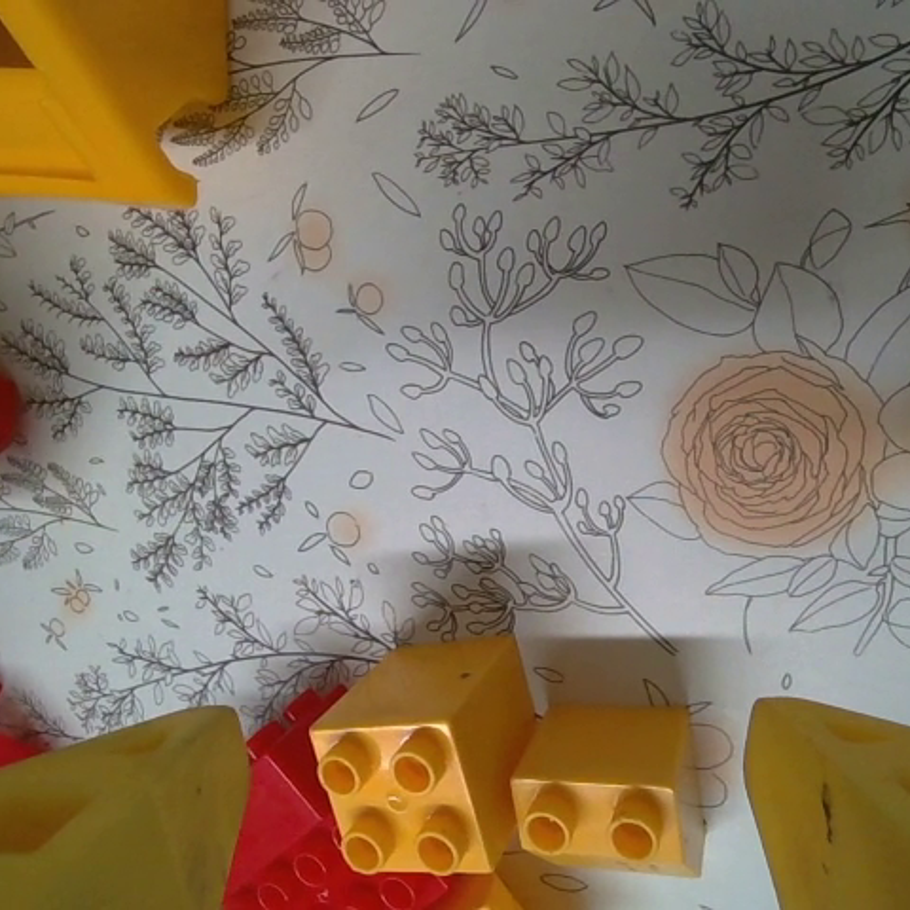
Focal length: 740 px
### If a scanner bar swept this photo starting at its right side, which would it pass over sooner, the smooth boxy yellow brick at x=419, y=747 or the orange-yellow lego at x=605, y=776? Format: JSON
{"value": "the orange-yellow lego"}

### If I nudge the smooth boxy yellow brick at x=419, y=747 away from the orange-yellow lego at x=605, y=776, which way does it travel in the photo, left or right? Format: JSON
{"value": "left"}

